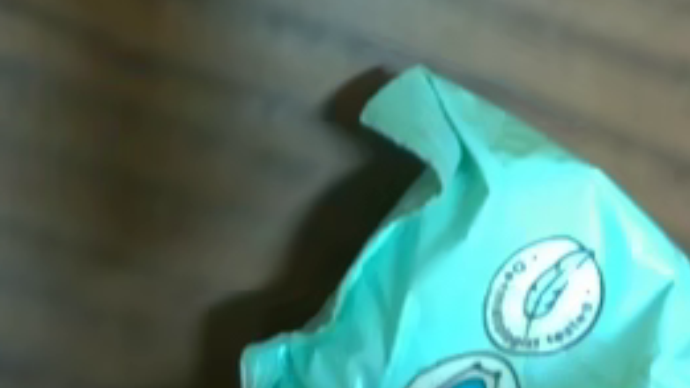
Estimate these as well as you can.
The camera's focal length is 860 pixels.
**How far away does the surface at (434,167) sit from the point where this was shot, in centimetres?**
Approximately 9.8 cm.

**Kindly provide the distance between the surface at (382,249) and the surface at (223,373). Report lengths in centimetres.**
Approximately 2.6 cm.

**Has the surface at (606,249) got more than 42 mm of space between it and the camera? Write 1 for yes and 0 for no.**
1

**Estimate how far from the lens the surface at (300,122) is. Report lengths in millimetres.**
Approximately 99 mm.

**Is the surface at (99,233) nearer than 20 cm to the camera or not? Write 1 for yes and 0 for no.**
1

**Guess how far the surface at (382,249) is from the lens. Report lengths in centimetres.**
Approximately 9.6 cm.

